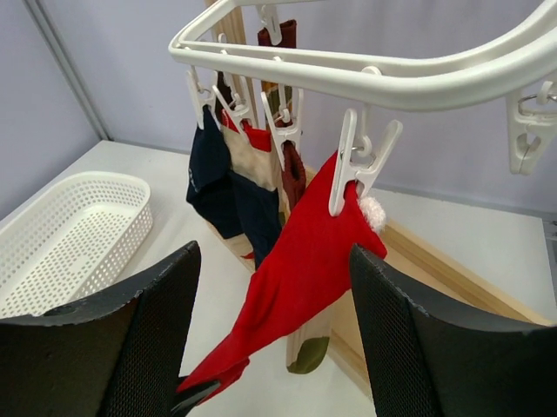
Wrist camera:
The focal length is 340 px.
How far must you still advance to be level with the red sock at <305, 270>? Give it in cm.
1.2 cm
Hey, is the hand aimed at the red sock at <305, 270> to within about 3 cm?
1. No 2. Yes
1.
